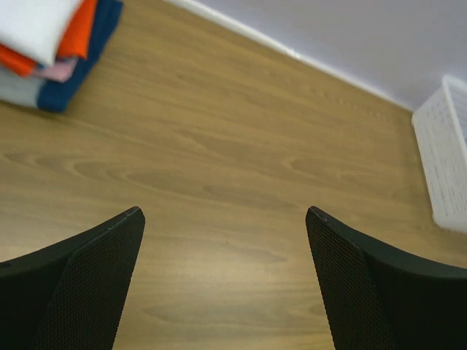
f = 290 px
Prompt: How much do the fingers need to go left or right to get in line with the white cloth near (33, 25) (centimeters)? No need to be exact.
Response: 17 centimeters left.

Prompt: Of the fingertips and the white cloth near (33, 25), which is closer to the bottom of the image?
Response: The fingertips.

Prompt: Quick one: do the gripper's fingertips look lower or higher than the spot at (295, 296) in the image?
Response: Higher.

